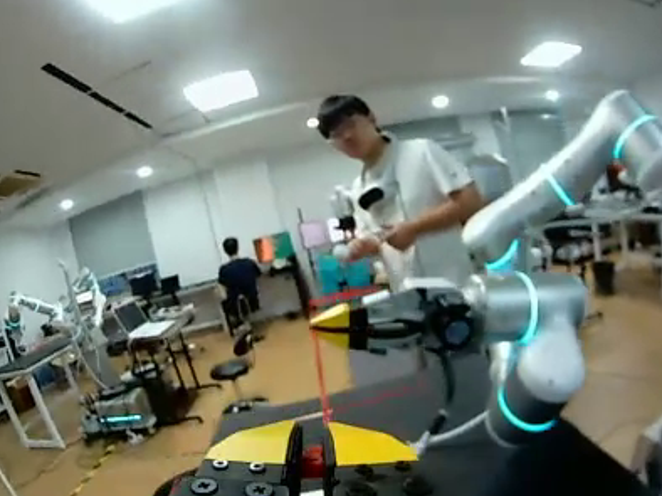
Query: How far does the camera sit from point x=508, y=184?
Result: ~231.9 centimetres
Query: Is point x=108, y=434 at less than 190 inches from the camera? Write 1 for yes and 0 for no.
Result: 1
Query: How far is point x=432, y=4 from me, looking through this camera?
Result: ~217.9 centimetres
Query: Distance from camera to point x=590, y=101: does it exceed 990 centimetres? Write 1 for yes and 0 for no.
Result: 0
